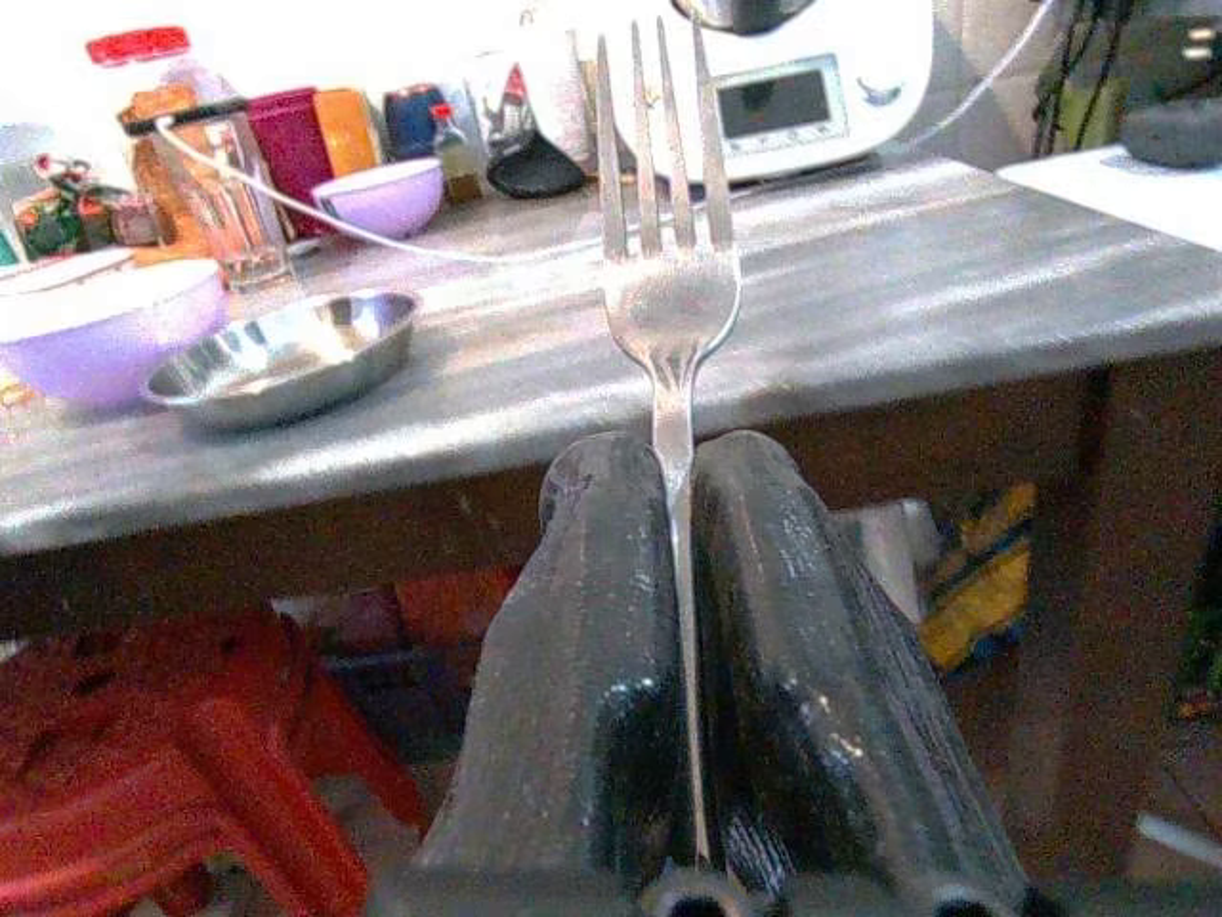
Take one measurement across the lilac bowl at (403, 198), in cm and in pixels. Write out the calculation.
True size ≈ 10.9 cm
Edges: (337, 215), (442, 189)
Size in the image = sqrt((442 - 337)^2 + (215 - 189)^2) = 108 px
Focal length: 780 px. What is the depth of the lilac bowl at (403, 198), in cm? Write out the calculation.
Distance = focal length * true size / size in the image = 780 * 10.9 / 108 = 78.7 cm
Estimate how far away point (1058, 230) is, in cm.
42.9
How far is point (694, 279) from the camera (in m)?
0.12
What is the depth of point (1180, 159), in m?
0.51
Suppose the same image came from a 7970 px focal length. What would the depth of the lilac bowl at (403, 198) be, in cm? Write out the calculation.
Distance = focal length * true size / size in the image = 7970 * 10.9 / 108 = 804.4 cm
